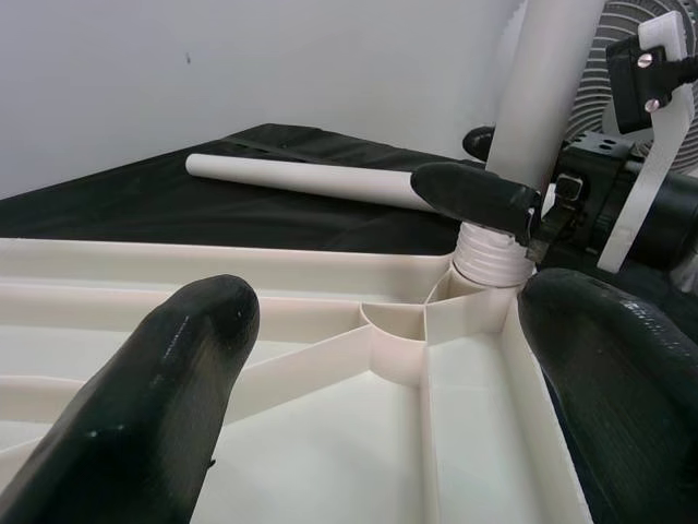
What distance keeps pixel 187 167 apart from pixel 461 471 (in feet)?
1.554

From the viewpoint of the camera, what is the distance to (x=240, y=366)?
0.093m

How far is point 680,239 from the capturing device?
173mm

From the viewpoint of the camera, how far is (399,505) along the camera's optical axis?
0.167m

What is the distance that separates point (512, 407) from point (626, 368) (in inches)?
5.91

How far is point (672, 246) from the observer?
17.5 cm

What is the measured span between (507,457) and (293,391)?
0.098m

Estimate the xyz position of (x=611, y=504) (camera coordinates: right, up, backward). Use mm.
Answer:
(41, -39, -71)

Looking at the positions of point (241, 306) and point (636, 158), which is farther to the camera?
point (636, 158)

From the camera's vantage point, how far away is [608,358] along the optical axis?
75 mm

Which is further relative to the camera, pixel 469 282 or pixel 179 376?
pixel 469 282

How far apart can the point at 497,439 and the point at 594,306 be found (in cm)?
13.5

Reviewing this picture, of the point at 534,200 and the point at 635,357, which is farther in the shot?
the point at 534,200

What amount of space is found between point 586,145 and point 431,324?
11.6 cm

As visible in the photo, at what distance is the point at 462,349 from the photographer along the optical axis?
243 millimetres

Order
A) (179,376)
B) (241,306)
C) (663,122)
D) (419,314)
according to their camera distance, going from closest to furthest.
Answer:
(179,376)
(241,306)
(663,122)
(419,314)

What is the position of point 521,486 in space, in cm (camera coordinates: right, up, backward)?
(6.5, -8.7, -17.2)

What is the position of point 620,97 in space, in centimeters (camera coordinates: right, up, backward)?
(10.6, 6.6, -17.5)

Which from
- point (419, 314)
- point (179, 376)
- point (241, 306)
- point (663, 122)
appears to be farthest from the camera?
point (419, 314)

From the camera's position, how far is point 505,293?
24.3 cm

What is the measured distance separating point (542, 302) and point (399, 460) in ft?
0.393

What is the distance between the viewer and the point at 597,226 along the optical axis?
0.193 m

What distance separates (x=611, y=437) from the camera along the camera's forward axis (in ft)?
0.239
